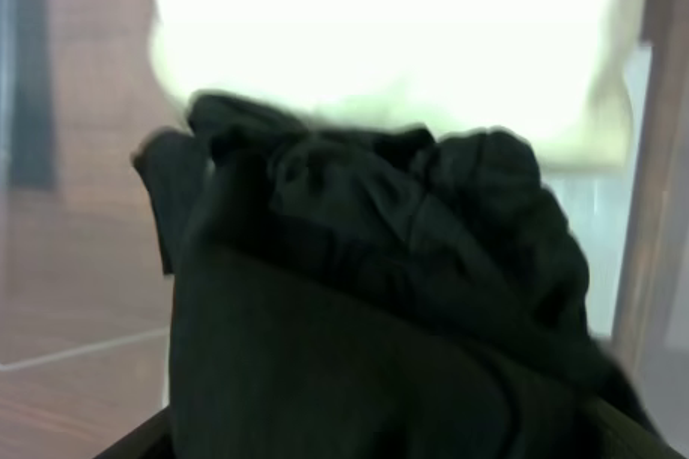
Q1. Q: Based on the wrist camera image, which vertical direction must the end effector shift to point directly at the cloth @ (x=390, y=363)?
(A) up
(B) down
A1. A

